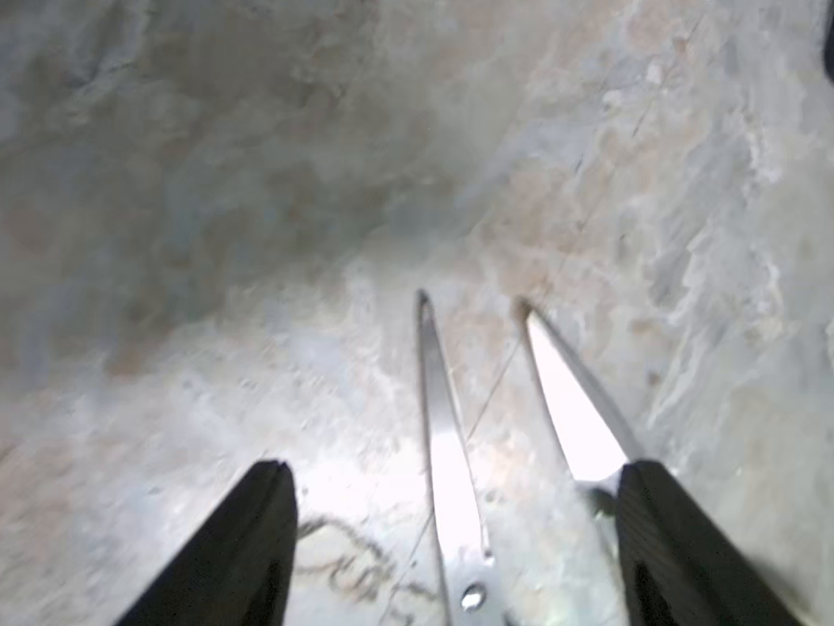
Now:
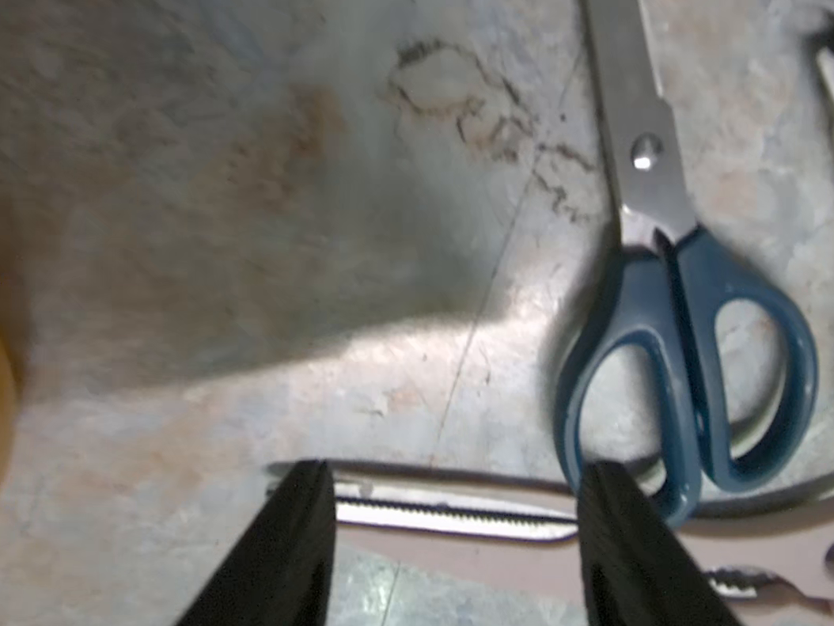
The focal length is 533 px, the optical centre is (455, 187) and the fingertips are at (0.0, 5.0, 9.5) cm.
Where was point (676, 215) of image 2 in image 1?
out of view
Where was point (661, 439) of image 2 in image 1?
out of view
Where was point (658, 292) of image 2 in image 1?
out of view
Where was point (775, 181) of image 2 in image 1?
[573, 590]
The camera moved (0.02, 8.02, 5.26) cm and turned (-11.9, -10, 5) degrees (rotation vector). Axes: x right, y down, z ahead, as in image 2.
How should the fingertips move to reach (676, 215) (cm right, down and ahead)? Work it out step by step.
Same point in image 1: out of view, so can't triangulate
Estimated depth ≈ 12.0 cm
Right of the camera = (x - centre x) * depth / focal length = (676 - 455) * 12.0 / 533 = 5.0 cm
Down from the camera = (y - centre y) * depth / focal length = (215 - 187) * 12.0 / 533 = 0.6 cm
Offset = (right, down, depth) - fingertips = (5.0, 0.6, 12.0) - (0.0, 5.0, 9.5) = (5.0, -4.4, 2.5) cm
If I closed now, would that point be between the fingertips? no
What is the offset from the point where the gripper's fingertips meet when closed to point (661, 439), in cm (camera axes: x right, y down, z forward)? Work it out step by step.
Same point in image 1: out of view, so can't triangulate
Estimated depth ≈ 13.4 cm
Right of the camera ≈ 5.2 cm
Down from the camera ≈ 5.9 cm
Offset = (right, down, depth) - fingertips = (5.2, 5.9, 13.4) - (0.0, 5.0, 9.5) = (5.2, 0.9, 3.9) cm
If I closed now, would that point be between the fingertips? no
